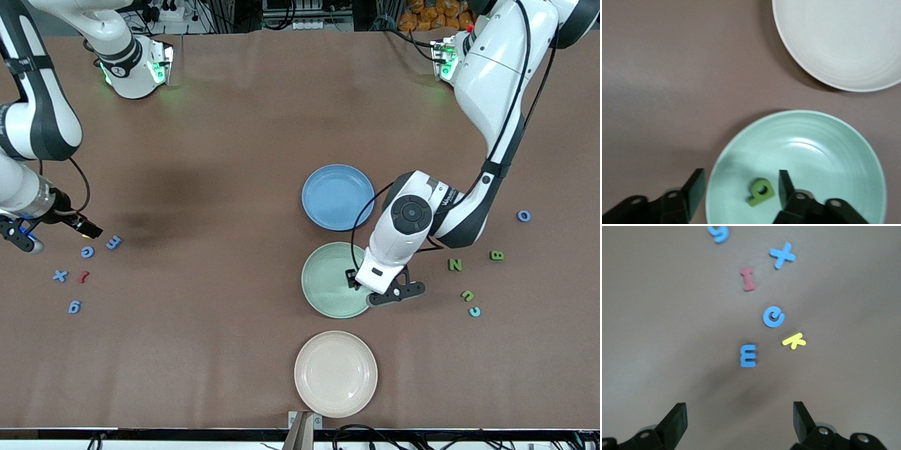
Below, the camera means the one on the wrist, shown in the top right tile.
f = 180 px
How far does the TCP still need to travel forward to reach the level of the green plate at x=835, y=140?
About 50 millimetres.
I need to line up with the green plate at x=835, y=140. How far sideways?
Estimate: 107 millimetres right.
